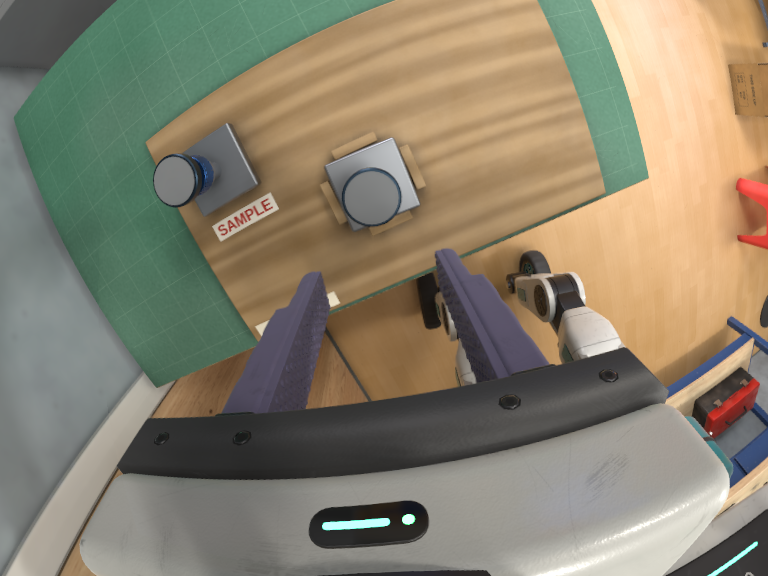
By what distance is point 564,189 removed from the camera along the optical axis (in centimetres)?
36.1

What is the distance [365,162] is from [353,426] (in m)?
0.30

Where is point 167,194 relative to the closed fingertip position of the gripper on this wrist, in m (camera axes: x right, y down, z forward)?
(-0.180, -0.074, 0.053)

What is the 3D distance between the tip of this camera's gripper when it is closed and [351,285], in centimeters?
19.7

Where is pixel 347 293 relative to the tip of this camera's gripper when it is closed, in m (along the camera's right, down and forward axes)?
(-0.039, 0.011, 0.198)

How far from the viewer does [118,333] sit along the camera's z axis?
1.437ft

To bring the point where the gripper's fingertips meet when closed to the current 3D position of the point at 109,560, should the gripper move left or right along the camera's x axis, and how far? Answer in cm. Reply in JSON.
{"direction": "left", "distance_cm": 5.0}

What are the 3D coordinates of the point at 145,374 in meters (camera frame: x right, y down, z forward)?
(-0.375, 0.136, 0.476)

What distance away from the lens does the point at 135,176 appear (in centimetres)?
35.4

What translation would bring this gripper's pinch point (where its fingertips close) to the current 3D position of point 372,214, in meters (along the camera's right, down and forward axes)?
(-0.007, -0.052, 0.066)

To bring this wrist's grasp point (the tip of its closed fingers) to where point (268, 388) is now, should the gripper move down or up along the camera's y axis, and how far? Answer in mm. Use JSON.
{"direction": "down", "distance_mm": 36}

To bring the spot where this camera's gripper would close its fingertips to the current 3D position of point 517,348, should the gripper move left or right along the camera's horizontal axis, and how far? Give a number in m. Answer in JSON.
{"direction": "right", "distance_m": 0.042}

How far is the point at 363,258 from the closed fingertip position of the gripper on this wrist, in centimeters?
18.5

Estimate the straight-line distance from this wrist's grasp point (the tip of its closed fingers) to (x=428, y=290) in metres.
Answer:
0.95

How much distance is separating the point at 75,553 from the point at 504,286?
1.42 meters

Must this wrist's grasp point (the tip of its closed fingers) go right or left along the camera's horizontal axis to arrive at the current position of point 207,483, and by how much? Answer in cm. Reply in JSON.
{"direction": "left", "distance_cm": 3.4}

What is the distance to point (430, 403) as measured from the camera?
74 millimetres

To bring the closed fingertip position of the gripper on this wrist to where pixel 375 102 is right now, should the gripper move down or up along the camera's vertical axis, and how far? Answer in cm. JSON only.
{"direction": "up", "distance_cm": 17.8}

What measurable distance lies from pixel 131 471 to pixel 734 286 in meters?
2.42

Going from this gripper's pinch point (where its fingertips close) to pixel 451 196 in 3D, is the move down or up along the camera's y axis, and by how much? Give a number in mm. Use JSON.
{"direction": "up", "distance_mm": 90}
